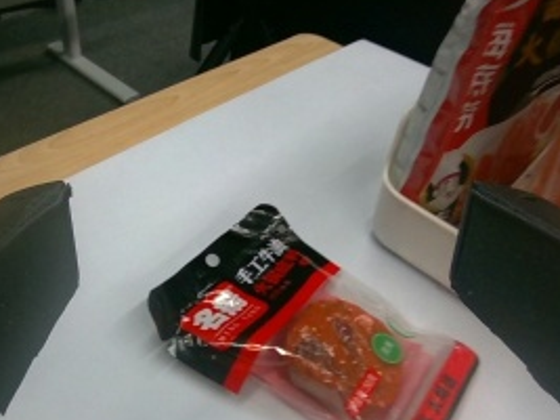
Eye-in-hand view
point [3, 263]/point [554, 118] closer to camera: point [3, 263]
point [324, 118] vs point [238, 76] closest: point [324, 118]
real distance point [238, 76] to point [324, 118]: 12 centimetres
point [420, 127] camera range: 26 centimetres
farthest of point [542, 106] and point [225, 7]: point [225, 7]
